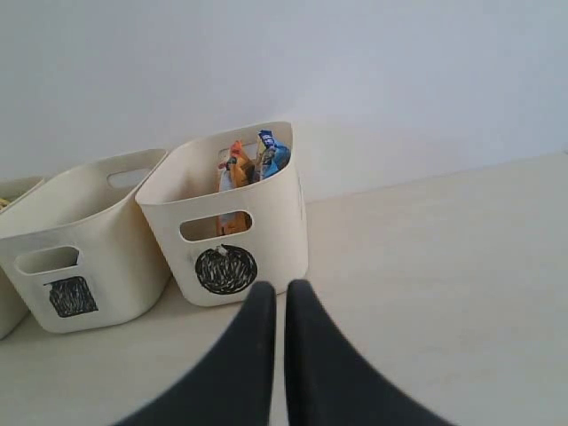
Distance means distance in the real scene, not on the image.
### Could you work out the distance between the spot at pixel (35, 124) and the spot at pixel (114, 277)? Roughly is fine.
Around 33cm

### Which is the far one, the spot at pixel (526, 397) or the spot at pixel (35, 124)?
The spot at pixel (35, 124)

### Checking: how far is the spot at pixel (427, 278) from my camera right now? Roughly is fine.
Around 46cm

### Say whether the spot at pixel (114, 277) is located less than 33cm from the camera that shot this.
No

### Judging by depth only, is the spot at pixel (525, 282) nearer to the viewer than the spot at pixel (221, 383)?
No

### how far away is the spot at pixel (142, 229) from the camera in this shot
Roughly is fine.
Around 51cm

### how far is it the spot at pixel (525, 282) to the spot at pixel (142, 229)
Roughly is fine.
Around 41cm

### The spot at pixel (221, 383) from the spot at pixel (526, 397), distance? Roughly is fine.
Around 33cm

